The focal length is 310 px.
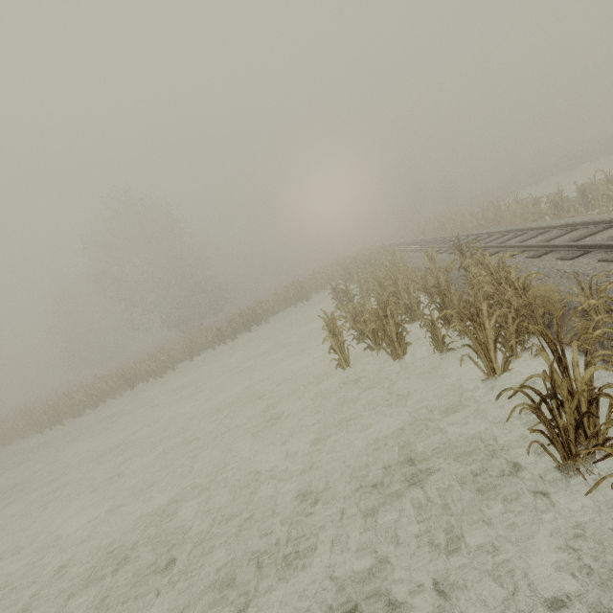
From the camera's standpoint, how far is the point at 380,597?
3.32 metres

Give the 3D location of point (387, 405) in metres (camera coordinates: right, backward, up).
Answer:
(1.77, -6.70, -2.17)

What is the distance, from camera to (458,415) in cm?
548

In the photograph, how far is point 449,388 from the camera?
6340 millimetres

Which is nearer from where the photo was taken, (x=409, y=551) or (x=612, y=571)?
(x=612, y=571)

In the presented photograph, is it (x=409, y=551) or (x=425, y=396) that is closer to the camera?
(x=409, y=551)

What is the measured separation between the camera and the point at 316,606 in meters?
3.50

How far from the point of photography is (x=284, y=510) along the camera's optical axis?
5.07m

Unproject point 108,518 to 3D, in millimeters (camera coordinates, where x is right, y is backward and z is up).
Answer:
(-4631, -7176, -4967)

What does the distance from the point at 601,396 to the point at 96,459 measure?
14.5m

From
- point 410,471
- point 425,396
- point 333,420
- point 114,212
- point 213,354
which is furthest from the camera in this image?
point 114,212

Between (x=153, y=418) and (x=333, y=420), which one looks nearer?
(x=333, y=420)

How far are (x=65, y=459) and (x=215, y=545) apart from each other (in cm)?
1223

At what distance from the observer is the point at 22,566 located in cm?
683

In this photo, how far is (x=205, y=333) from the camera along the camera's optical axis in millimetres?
24328

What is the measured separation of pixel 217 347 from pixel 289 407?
55.2ft

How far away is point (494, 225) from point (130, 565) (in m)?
20.6

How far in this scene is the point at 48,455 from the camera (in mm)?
14922

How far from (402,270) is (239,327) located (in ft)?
49.5

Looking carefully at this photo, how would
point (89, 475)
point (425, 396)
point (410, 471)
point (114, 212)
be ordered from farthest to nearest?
point (114, 212), point (89, 475), point (425, 396), point (410, 471)

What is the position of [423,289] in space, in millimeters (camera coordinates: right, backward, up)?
(4271, -11156, 610)

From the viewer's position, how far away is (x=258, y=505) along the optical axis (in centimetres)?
547

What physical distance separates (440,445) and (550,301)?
3371 millimetres
